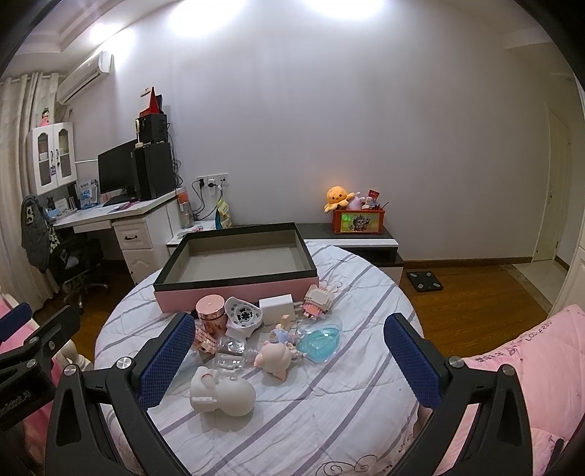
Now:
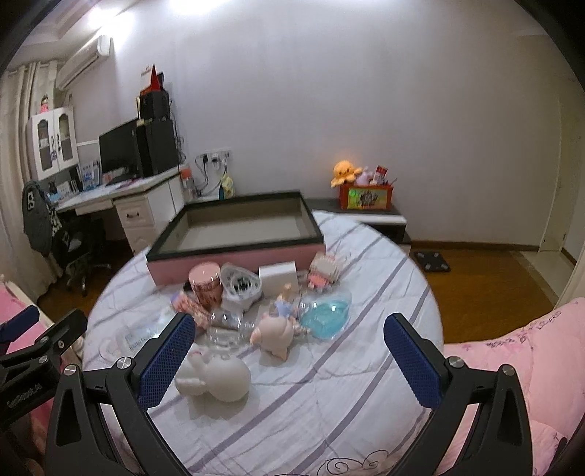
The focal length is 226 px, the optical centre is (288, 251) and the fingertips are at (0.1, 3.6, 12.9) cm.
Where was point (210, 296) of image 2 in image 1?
[215, 324]
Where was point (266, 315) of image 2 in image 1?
[267, 342]
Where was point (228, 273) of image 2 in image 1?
[232, 305]
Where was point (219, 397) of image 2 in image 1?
[228, 413]
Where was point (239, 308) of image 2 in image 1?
[242, 335]
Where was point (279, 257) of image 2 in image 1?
[277, 289]
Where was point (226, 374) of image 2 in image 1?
[234, 392]
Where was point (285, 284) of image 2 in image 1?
[283, 315]
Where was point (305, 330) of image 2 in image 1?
[301, 354]
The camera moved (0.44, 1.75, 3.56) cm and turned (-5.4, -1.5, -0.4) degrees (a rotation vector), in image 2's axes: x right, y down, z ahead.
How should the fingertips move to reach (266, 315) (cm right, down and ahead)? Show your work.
In image 1: (267, 342)
Lens distortion: small
Corrected for the turn = (267, 342) rotated by (5.4, 1.5, 0.4) degrees = (273, 318)
Parallax in x = 273 - 266 = 7 px, too small to triangulate
Depth ≈ 23.9 cm
Right of the camera ≈ -2.4 cm
Down from the camera ≈ 6.9 cm
Offset = (right, down, depth) - fingertips = (-2.4, 6.9, 23.9) - (0.1, 3.6, 12.9) = (-2.5, 3.3, 11.0) cm
Would closing now pinch that exact spot? no
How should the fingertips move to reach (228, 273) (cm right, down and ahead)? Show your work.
In image 1: (232, 305)
Lens distortion: too large to triangulate
Depth ≈ 27.5 cm
Right of the camera ≈ -7.5 cm
Down from the camera ≈ 2.8 cm
Offset = (right, down, depth) - fingertips = (-7.5, 2.8, 27.5) - (0.1, 3.6, 12.9) = (-7.6, -0.8, 14.6) cm
Would closing now pinch that exact spot? no
